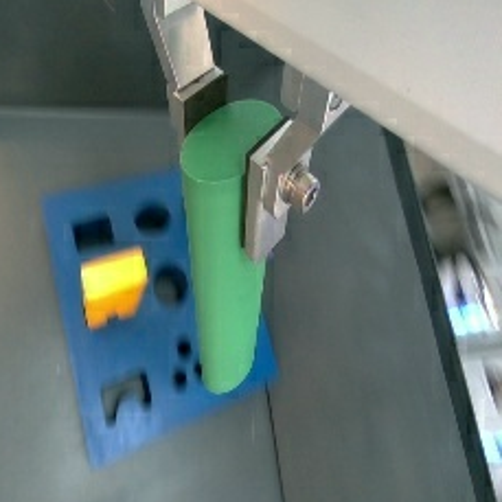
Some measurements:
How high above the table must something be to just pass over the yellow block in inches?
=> It reaches 6 inches.
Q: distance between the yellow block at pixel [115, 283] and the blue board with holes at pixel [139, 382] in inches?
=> Straight line: 6 inches.
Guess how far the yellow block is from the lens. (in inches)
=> Approximately 11 inches.
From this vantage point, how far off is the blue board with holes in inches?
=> I'd estimate 16 inches.
